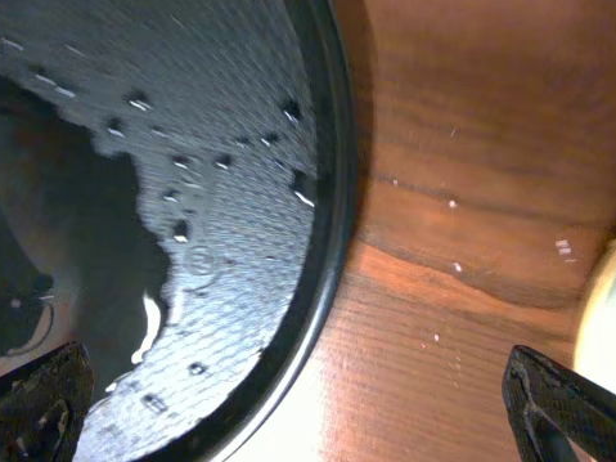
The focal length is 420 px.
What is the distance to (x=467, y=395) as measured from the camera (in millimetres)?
194

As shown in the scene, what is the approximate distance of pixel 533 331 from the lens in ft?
0.61

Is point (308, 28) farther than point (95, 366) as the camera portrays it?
No

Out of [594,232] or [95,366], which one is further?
[95,366]

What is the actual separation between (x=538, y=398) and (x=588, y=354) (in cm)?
11.5

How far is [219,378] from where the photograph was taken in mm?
202

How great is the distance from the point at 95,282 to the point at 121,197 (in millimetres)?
45

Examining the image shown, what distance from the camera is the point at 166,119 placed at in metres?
0.18

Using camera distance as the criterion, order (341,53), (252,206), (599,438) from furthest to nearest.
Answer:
1. (252,206)
2. (341,53)
3. (599,438)

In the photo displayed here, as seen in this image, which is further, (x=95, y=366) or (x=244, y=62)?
(x=95, y=366)

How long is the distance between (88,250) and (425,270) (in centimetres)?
15.9

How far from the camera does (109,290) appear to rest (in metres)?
0.20

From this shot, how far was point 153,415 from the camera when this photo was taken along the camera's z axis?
0.21 m

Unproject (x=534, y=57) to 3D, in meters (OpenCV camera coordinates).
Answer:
(0.091, -0.070, 0.170)

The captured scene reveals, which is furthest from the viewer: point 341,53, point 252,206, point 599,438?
point 252,206

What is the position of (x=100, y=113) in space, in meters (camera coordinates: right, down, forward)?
(-0.095, -0.054, 0.187)

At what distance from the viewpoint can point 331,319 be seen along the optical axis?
0.20 m

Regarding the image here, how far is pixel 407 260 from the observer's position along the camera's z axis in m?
0.19

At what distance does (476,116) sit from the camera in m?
0.17

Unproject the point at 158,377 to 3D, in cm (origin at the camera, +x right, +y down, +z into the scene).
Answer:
(-7.5, 7.3, 20.6)

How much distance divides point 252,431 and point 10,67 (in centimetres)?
20.8

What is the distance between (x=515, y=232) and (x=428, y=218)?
0.04 meters

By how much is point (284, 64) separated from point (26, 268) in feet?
0.53
